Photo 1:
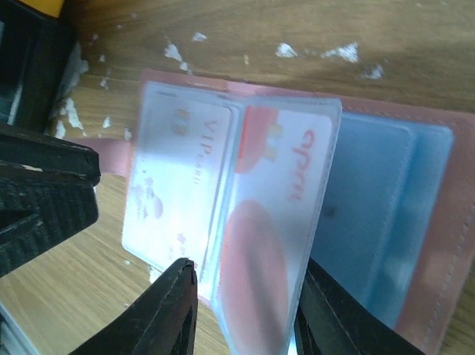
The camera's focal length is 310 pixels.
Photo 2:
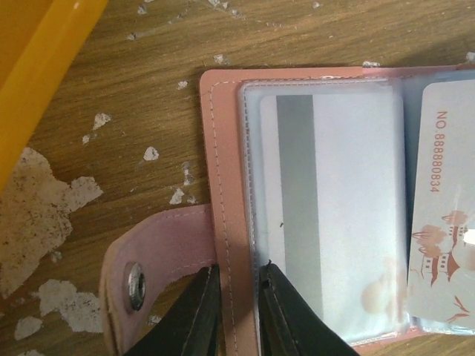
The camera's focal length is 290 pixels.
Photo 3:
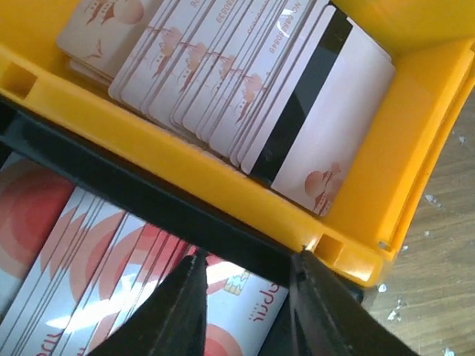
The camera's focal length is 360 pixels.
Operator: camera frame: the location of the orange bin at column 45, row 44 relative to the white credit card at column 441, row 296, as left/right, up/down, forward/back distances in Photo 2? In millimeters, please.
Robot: 109 mm left, 67 mm up, 42 mm back
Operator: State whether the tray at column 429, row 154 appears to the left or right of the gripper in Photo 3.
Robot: Right
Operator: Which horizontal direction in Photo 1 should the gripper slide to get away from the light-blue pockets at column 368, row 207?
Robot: Left
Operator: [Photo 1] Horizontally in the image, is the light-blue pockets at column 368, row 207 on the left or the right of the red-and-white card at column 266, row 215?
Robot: Right
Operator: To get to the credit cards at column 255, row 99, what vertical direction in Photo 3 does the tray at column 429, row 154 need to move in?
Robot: Up
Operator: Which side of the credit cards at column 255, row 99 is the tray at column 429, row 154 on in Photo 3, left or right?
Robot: Right
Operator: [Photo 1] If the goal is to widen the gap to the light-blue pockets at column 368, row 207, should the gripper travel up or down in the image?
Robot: Down
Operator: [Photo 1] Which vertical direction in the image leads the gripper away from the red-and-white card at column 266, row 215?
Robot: Down
